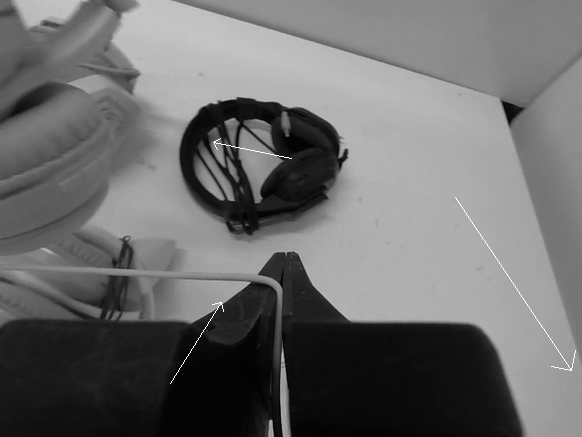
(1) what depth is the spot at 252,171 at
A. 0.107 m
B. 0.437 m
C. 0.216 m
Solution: B.
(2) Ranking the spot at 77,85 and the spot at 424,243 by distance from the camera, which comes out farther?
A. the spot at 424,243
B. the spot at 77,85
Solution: A.
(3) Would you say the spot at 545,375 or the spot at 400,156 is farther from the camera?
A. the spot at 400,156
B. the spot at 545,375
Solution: A.
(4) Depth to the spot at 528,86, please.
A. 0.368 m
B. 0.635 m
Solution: B.
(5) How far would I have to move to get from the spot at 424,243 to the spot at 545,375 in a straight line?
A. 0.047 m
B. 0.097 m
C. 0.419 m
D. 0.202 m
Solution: D.
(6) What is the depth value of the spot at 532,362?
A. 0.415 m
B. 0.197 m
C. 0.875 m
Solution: A.
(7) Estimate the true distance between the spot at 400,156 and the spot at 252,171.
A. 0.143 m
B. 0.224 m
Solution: B.
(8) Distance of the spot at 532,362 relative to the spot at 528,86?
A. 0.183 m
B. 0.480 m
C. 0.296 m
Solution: B.
